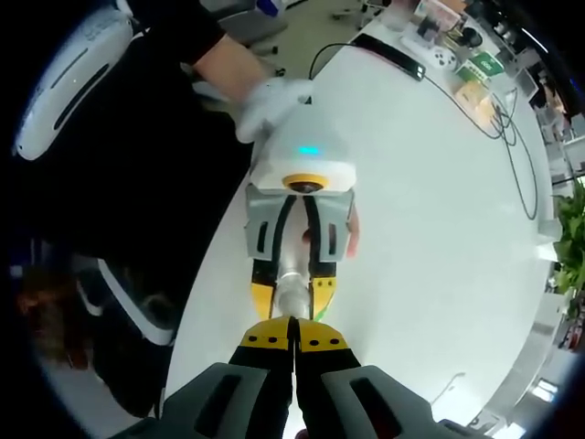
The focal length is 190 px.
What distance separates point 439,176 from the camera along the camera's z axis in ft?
0.81

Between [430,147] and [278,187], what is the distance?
27.8 centimetres

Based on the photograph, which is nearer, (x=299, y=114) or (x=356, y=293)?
(x=299, y=114)

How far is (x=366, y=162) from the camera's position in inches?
9.41

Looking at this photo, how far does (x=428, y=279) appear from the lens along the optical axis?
237 mm

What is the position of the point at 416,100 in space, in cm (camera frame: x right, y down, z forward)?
(21.1, -22.9, 25.1)

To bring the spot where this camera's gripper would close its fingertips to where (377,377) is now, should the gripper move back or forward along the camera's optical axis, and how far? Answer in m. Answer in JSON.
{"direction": "back", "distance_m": 0.078}

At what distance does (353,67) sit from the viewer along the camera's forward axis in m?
0.25

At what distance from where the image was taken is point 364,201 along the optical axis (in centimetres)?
23.6

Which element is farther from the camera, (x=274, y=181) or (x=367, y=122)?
(x=367, y=122)

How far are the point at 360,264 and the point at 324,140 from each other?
0.580 feet

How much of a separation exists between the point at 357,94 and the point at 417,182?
16.4 cm

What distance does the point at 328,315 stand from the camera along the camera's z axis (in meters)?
0.23

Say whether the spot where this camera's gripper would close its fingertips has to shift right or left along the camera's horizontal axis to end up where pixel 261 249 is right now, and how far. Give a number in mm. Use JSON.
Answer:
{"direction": "left", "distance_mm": 44}

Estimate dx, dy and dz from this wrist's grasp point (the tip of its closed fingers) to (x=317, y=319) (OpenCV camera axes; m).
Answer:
(0.005, 0.034, 0.041)

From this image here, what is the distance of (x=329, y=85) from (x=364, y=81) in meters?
0.07

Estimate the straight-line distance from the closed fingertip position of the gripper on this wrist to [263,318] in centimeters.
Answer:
6.7

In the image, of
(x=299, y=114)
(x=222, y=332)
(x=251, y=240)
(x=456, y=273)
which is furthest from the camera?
(x=456, y=273)

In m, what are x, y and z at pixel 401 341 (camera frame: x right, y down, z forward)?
(0.156, 0.178, 0.230)

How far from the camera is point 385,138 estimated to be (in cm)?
24.2

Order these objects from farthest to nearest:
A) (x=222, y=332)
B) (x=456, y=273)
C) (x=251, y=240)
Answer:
(x=456, y=273), (x=222, y=332), (x=251, y=240)

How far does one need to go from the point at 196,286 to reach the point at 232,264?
0.06m

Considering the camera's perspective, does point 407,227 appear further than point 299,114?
Yes

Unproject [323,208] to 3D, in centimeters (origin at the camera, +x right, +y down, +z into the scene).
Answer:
(1.9, -1.4, 16.3)

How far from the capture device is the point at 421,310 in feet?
0.77

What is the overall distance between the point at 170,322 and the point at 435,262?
46.1 cm

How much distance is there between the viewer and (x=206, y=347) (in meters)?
0.21
